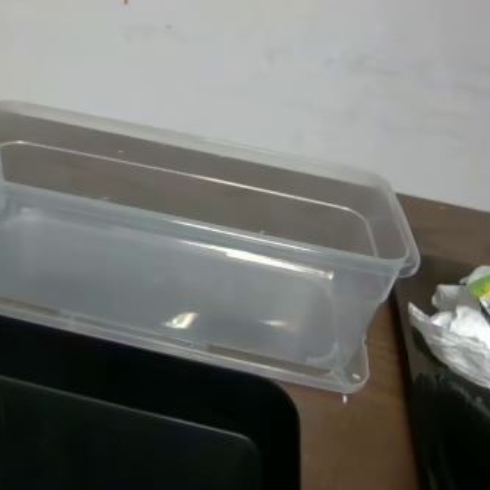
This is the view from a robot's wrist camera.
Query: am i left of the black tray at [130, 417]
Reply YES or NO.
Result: NO.
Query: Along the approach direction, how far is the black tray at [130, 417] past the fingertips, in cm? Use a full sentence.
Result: The forward distance from the fingertips along the approach axis to the black tray at [130, 417] is 12.5 centimetres.
